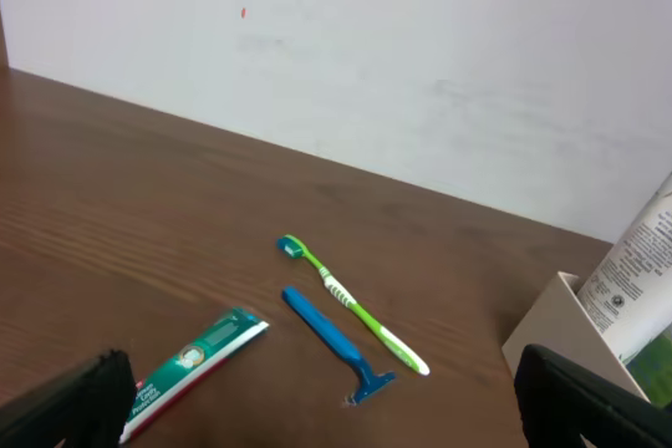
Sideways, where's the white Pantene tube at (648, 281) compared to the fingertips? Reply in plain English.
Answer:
Taken left-right from the claw, the white Pantene tube at (648, 281) is located 8.2 inches right.
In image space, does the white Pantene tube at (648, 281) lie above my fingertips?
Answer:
Yes.
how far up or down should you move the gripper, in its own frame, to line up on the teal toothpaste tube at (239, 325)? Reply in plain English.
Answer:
The TCP, moving up or down in the gripper's own frame to center on the teal toothpaste tube at (239, 325), needs to go 4.9 inches down.
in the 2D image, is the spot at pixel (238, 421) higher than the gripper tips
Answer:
No.
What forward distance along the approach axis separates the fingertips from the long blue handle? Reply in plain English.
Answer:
The axial distance from the jaws to the long blue handle is 6.2 inches.
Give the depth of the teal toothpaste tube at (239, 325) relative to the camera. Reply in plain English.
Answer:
In camera coordinates, the teal toothpaste tube at (239, 325) has a depth of 11.7 inches.
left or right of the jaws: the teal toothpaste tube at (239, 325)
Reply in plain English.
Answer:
Measured against the claw, the teal toothpaste tube at (239, 325) lies left.
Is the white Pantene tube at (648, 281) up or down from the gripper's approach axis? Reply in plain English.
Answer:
For pointing at the white Pantene tube at (648, 281), the required vertical shift in gripper coordinates is down.
